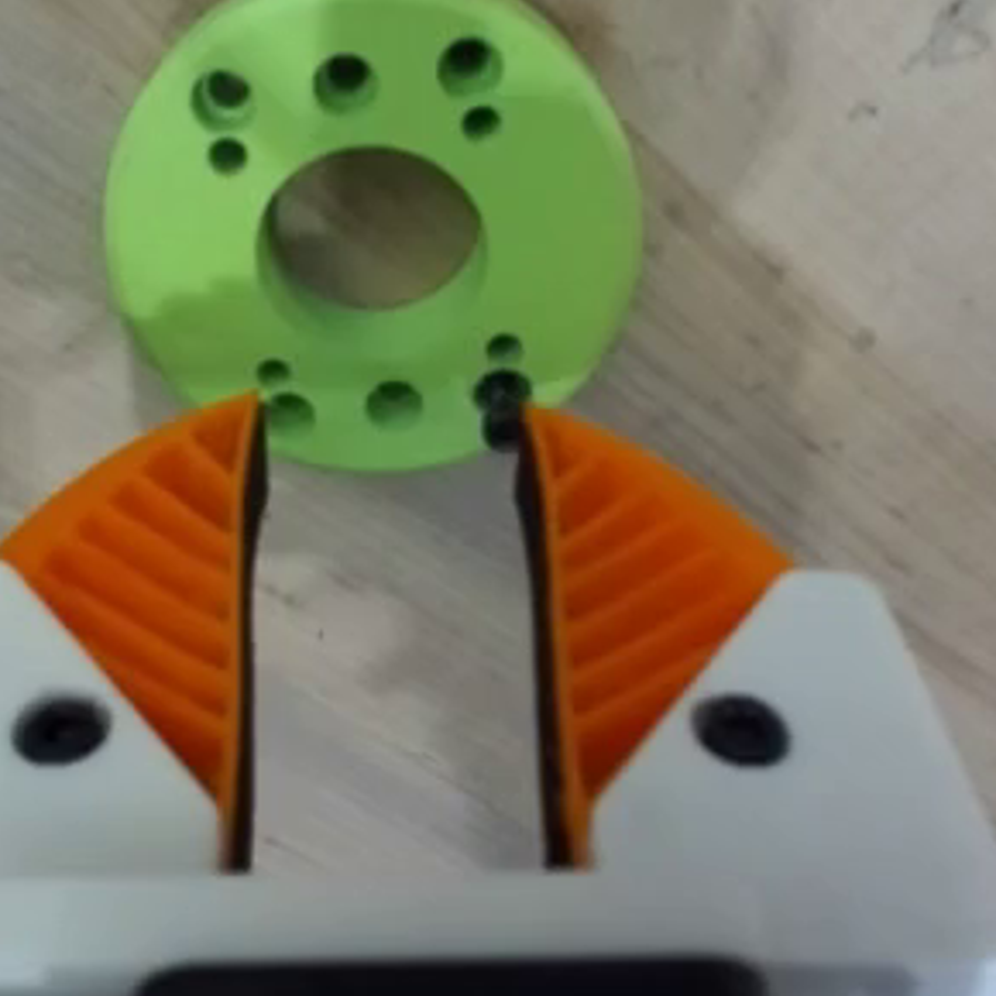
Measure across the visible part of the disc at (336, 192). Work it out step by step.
True size ~ 8.6 cm
Opposite edges: (142, 92), (612, 335)
Apparent size = sqrt((612 - 142)**2 + (335 - 92)**2) = 529 px
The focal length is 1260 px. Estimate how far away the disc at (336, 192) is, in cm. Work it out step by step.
Depth = focal length * true size / apparent size = 1260 * 8.6 / 529 = 20.5 cm
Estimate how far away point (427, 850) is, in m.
0.307
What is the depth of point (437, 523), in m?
0.256
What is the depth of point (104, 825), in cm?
10.6
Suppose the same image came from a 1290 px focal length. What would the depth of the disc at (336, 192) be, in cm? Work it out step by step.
Depth = focal length * true size / apparent size = 1290 * 8.6 / 529 = 21.0 cm
